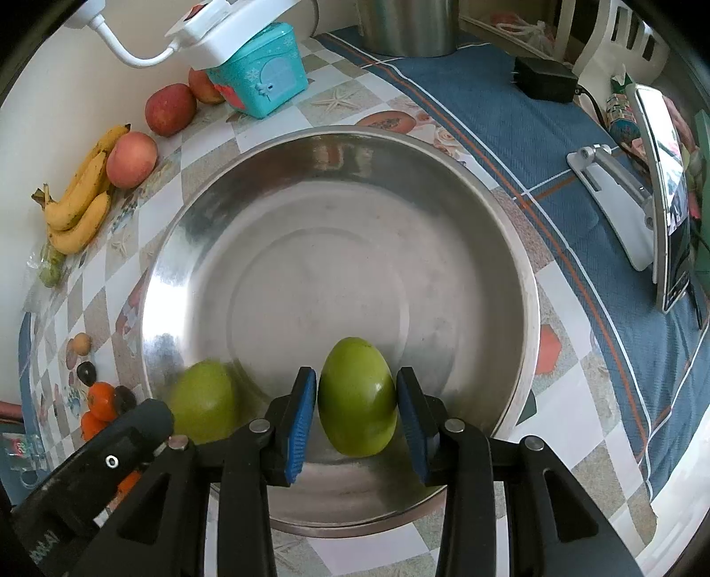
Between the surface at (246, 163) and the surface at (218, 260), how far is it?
About 7.2 cm.

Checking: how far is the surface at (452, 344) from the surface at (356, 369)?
The distance is about 5.7 cm.

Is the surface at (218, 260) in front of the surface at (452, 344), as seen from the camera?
No.

